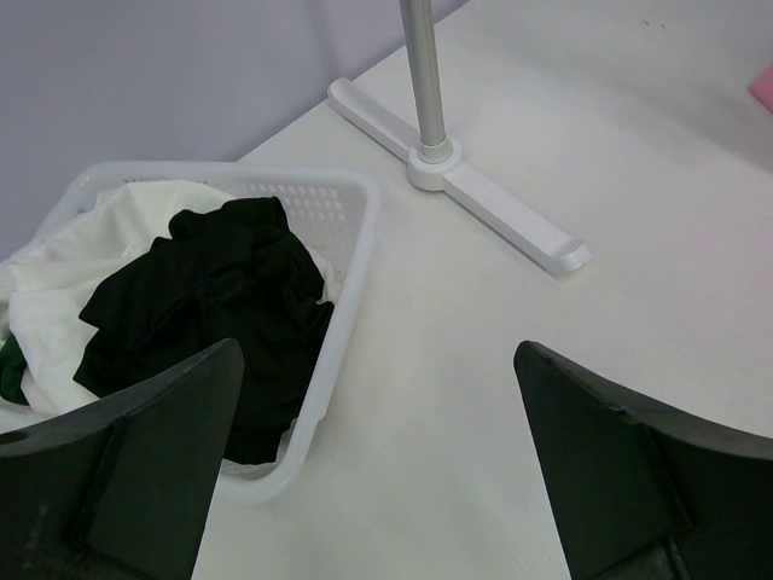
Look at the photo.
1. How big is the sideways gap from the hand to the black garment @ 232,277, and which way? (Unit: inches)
left 4.4 in
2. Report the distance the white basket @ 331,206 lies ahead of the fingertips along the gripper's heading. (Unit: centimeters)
24.8 cm
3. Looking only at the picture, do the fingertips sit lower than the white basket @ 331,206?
yes
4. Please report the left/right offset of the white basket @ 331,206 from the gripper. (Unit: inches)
left 2.0 in
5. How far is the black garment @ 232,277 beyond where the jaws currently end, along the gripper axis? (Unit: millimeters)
149 mm
